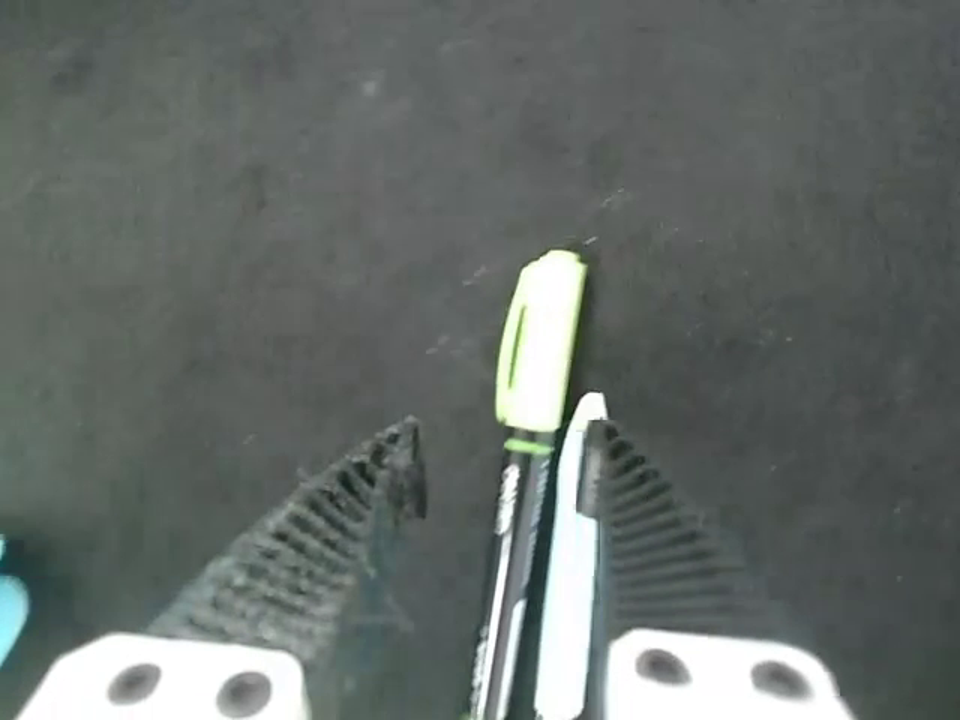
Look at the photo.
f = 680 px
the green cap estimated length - 4 centimetres.
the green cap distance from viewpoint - 16 centimetres.
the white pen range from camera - 17 centimetres.
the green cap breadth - 2 centimetres.
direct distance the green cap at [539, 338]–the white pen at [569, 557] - 5 centimetres.
